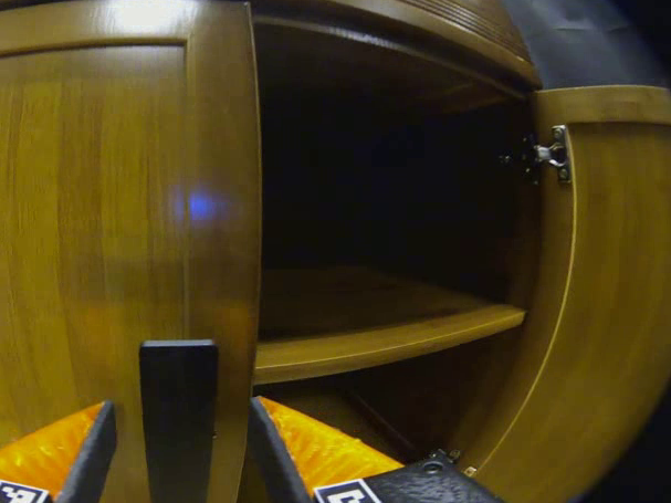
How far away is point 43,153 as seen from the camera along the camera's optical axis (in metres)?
0.085

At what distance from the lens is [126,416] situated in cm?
10.9

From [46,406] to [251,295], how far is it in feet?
0.331

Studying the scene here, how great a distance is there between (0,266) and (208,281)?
0.077 m

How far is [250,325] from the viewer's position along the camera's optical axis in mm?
124

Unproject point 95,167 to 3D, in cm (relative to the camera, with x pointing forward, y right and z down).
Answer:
(9.3, -7.6, -3.3)

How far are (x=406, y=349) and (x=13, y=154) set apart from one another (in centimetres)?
22.9

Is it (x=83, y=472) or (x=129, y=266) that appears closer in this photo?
(x=83, y=472)

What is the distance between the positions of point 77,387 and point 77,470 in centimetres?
5.1

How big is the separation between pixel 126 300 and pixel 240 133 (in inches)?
3.08

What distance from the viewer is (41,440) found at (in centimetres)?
6.7

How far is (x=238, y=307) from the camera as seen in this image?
12.1 cm

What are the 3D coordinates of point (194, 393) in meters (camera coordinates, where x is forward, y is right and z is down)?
(0.108, -0.046, 0.058)

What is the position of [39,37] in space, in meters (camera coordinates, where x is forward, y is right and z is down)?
(0.073, -0.097, -0.096)

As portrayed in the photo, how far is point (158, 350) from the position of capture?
10.2 centimetres

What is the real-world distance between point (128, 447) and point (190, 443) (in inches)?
1.23

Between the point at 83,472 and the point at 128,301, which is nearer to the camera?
the point at 83,472

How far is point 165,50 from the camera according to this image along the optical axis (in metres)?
0.100

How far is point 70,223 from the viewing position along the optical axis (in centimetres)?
9.1

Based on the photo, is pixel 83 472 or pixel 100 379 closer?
pixel 83 472

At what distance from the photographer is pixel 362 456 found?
3.56 inches
